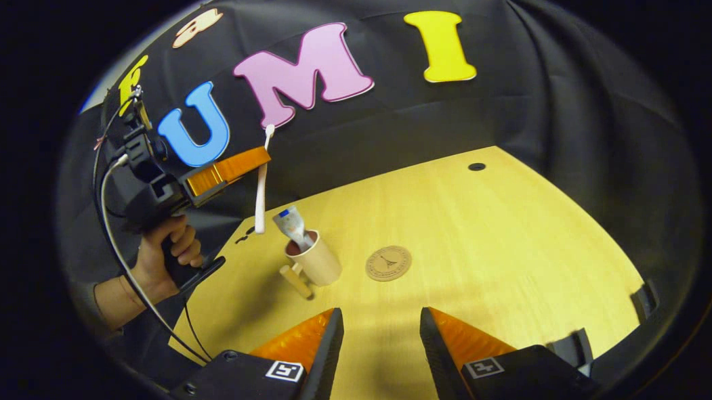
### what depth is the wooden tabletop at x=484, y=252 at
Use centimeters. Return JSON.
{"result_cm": 30.4}

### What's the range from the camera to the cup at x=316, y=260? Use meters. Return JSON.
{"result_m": 0.351}

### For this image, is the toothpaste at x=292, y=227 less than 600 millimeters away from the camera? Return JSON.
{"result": true}

